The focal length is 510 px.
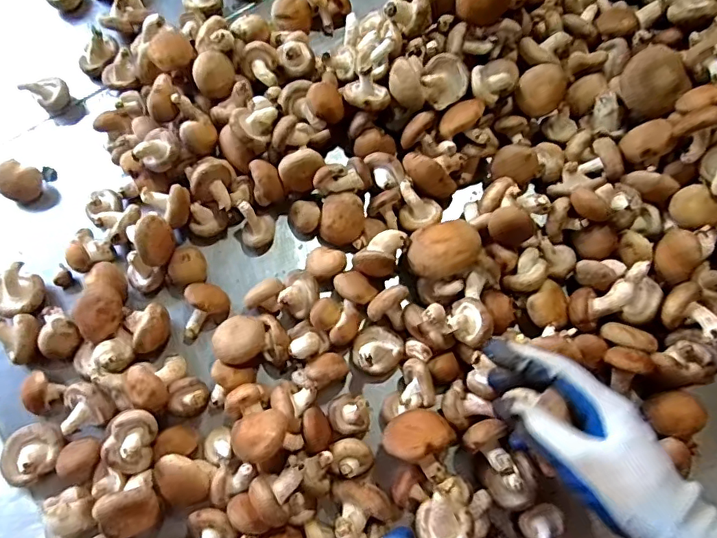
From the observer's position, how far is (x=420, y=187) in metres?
0.50

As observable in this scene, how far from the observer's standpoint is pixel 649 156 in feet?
1.61

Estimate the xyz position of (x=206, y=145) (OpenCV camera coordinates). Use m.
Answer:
(-0.155, -0.125, 0.502)

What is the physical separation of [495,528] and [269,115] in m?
0.42

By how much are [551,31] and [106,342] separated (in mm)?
550

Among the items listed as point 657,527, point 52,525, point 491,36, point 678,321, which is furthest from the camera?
point 491,36

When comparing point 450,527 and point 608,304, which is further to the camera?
point 608,304

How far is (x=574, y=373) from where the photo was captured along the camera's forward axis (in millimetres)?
356

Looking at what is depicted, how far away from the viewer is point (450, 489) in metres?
0.39

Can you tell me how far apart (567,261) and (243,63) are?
1.242 ft

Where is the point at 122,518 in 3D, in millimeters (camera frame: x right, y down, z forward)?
(-177, 187, 368)

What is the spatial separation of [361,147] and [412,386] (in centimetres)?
24.5

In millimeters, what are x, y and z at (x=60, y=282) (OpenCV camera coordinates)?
(-291, 13, 473)

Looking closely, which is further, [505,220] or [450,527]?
[505,220]

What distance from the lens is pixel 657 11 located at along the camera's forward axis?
56.5 cm

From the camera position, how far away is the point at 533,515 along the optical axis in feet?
1.37

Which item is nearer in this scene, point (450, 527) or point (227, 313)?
point (450, 527)

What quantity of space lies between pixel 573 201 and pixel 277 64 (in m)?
0.32

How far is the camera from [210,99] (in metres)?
0.53

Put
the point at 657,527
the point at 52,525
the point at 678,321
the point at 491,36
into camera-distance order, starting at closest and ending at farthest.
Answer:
the point at 657,527, the point at 52,525, the point at 678,321, the point at 491,36

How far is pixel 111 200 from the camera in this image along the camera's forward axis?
48.5 cm

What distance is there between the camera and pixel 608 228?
1.584 feet

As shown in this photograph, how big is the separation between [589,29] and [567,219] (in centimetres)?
21.8
